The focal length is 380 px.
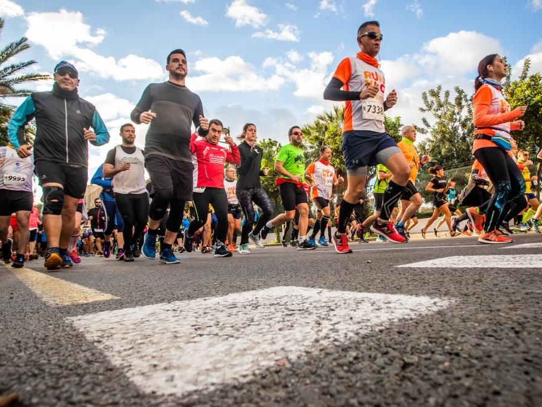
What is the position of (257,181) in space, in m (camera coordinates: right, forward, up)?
(-0.27, 7.76, 0.44)

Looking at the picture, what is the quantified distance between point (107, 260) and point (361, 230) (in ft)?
21.5

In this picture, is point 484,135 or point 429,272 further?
point 484,135

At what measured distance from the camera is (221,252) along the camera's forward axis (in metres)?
5.70

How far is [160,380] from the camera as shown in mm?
680

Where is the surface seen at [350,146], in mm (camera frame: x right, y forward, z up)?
(914, 4392, 652)

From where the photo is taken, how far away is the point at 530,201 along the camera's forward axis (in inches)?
371

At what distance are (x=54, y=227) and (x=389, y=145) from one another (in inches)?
153

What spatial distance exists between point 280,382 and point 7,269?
559cm

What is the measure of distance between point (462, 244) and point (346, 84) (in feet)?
9.00

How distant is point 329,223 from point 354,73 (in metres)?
5.98

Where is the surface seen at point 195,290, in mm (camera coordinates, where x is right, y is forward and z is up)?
(-379, 1915, -434)

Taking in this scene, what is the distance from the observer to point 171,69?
190 inches

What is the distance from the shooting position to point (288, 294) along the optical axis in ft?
4.85

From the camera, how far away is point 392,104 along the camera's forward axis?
452 centimetres

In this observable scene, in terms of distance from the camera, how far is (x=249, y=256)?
215 inches

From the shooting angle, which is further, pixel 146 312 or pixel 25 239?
pixel 25 239

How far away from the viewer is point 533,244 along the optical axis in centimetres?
392

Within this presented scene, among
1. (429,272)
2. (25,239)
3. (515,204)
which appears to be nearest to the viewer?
(429,272)

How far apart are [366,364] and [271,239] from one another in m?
28.0

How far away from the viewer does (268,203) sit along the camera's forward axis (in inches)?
303

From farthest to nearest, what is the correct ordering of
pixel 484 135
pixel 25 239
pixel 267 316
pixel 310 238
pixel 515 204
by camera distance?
1. pixel 310 238
2. pixel 515 204
3. pixel 25 239
4. pixel 484 135
5. pixel 267 316

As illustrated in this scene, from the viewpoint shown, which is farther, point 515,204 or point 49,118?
point 515,204
